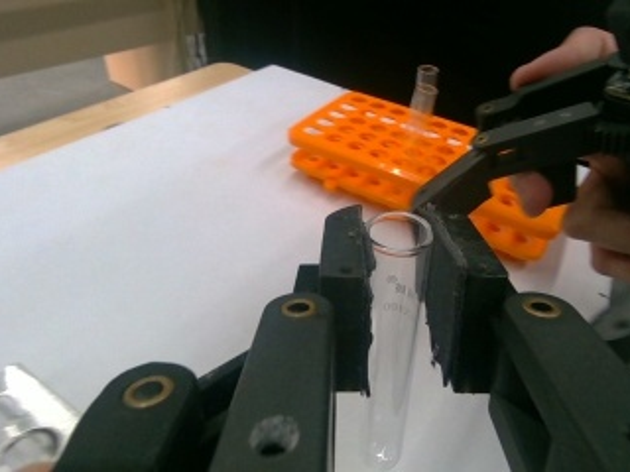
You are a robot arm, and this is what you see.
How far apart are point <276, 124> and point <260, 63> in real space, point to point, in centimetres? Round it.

106 centimetres

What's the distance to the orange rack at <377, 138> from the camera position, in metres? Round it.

0.38 metres

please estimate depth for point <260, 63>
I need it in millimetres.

1446 millimetres

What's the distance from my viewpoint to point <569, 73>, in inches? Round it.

7 inches

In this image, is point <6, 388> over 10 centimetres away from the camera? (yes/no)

yes

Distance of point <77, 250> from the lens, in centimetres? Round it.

33 centimetres

